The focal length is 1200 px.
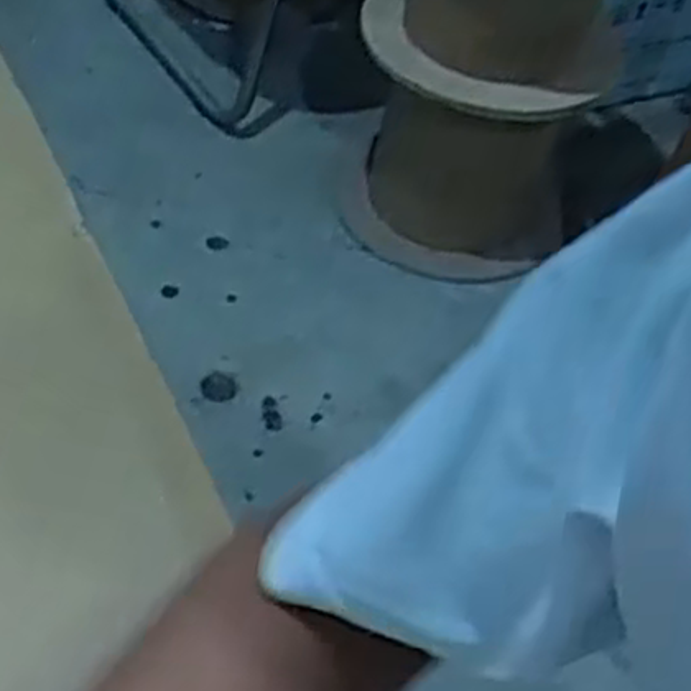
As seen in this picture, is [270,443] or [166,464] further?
[270,443]

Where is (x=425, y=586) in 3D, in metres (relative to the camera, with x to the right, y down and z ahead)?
(0.024, 0.073, 0.370)

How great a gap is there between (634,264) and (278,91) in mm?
1766

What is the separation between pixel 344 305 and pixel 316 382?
0.15 m

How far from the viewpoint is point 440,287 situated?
1774 millimetres

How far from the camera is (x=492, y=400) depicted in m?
0.34

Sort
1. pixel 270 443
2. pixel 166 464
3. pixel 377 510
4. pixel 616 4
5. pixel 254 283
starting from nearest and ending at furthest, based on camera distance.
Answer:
pixel 377 510 → pixel 166 464 → pixel 270 443 → pixel 254 283 → pixel 616 4

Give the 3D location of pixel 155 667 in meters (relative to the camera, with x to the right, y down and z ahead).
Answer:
(-0.061, 0.102, 0.384)

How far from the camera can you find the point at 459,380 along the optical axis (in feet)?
1.16

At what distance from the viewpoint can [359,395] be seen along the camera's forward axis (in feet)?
5.25

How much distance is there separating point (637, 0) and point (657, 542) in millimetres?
1777

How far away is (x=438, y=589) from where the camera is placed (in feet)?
1.21

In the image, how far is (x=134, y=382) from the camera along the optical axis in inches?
22.24

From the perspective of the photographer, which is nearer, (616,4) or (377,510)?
(377,510)

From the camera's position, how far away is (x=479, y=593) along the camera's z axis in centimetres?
36.7

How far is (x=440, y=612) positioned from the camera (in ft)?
1.22

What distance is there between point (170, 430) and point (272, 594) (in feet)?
0.57

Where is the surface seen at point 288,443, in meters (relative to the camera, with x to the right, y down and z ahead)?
(-0.073, 0.125, 1.550)

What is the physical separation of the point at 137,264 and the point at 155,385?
118.5 centimetres

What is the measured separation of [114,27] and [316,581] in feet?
5.56

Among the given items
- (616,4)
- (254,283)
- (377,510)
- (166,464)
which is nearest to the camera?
(377,510)

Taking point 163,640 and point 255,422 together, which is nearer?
point 163,640

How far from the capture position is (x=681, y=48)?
6.891ft
